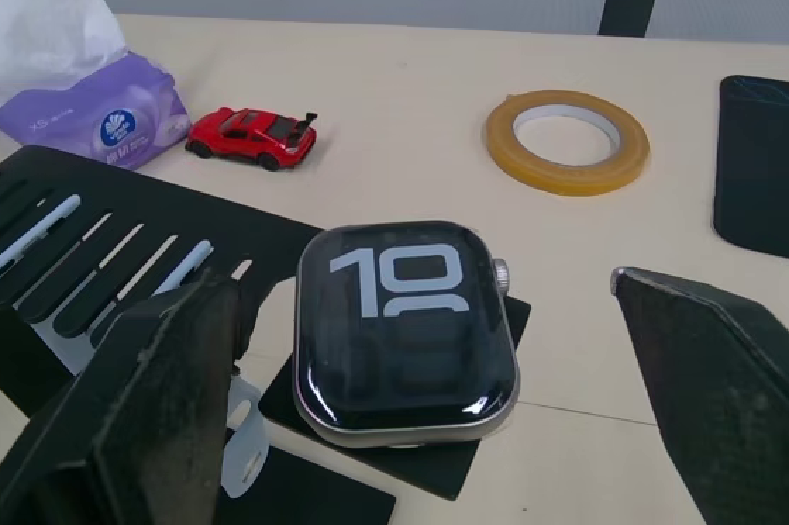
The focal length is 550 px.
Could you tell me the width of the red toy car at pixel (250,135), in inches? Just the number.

1.5

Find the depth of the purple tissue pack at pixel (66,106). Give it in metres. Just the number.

0.358

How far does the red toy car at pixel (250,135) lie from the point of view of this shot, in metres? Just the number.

0.396

